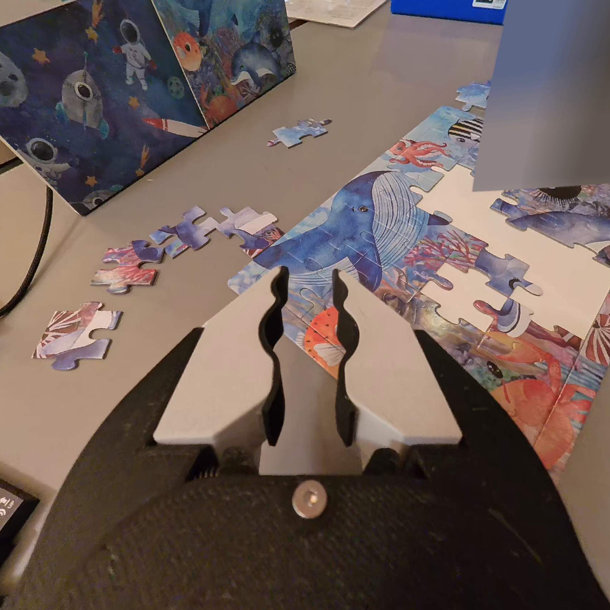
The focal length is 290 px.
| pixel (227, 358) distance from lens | 8.4 centimeters |
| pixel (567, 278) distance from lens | 19.2 centimeters |
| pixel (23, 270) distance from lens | 22.8 centimeters |
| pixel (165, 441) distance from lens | 6.4 centimeters |
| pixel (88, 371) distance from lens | 18.5 centimeters |
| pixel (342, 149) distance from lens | 27.8 centimeters |
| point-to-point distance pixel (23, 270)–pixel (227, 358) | 24.2 centimeters |
